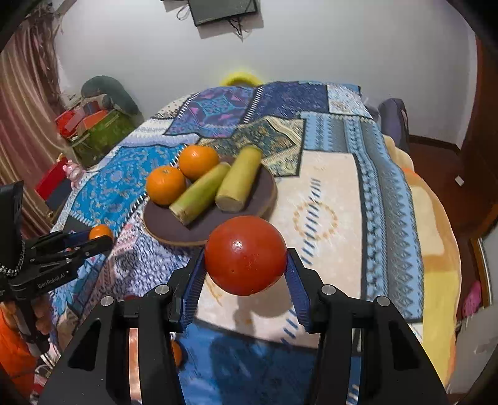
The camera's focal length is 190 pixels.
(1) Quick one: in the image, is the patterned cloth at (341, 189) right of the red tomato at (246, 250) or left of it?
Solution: right
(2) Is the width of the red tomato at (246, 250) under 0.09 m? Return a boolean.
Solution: true
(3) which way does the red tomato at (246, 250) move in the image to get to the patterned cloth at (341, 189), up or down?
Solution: up
